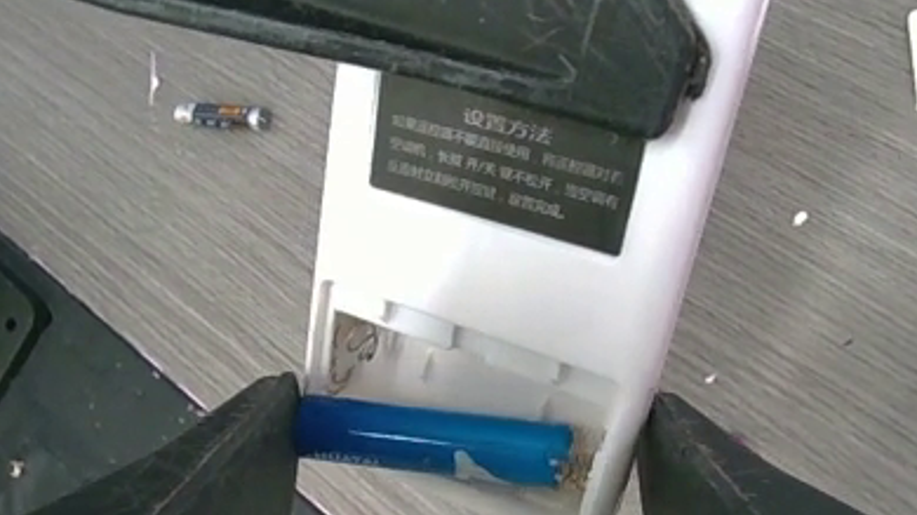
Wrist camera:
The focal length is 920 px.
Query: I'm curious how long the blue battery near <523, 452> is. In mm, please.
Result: 41 millimeters
